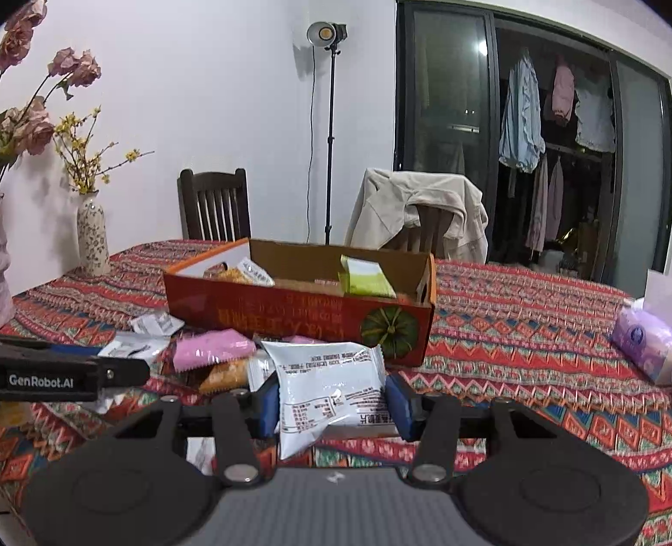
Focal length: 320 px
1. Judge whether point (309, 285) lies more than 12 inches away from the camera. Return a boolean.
true
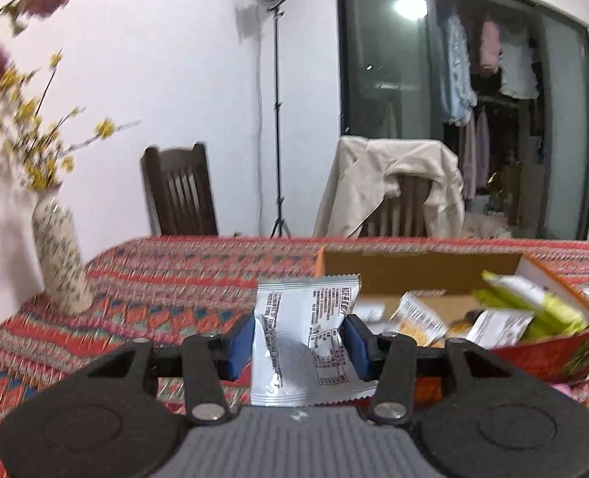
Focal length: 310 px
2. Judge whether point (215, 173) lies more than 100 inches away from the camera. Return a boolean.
false
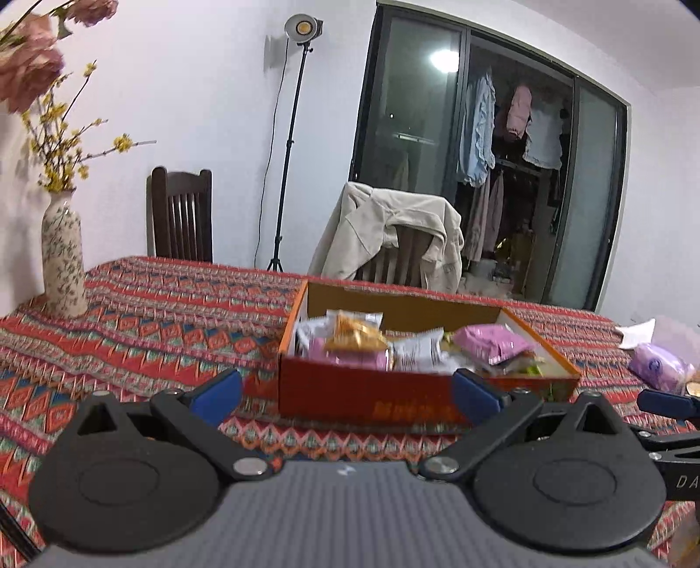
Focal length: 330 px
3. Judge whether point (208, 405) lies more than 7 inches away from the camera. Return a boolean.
false
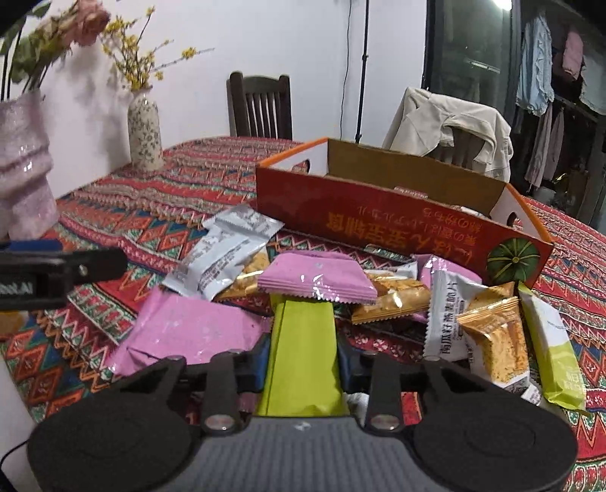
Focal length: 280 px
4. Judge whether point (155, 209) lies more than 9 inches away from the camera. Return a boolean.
true
